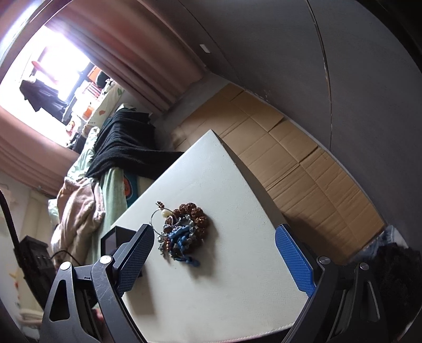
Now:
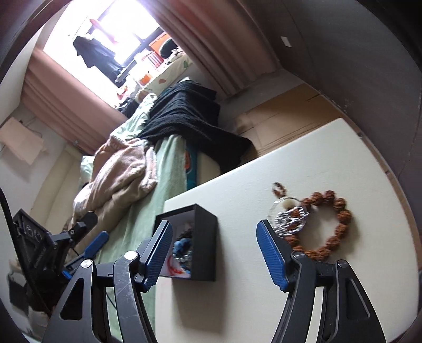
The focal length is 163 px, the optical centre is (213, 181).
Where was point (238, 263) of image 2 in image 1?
[150, 261]
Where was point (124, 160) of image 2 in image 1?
[78, 200]
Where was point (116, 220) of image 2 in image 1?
[85, 250]
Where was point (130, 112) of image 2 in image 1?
[80, 148]
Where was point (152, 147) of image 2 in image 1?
[98, 182]
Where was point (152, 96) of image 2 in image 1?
[95, 130]
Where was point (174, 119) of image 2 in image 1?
[110, 154]
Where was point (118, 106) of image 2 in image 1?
[69, 143]
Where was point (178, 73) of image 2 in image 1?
[114, 102]
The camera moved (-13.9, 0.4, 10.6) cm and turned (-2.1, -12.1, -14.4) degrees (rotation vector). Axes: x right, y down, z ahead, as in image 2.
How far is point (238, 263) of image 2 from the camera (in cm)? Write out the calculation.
Match in image 1: (150, 261)
Lens distortion: too large to triangulate
Estimated depth ≈ 21.4 cm
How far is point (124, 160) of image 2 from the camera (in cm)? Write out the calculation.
Match in image 1: (78, 200)
Lens distortion: too large to triangulate
Estimated depth ≈ 53.9 cm
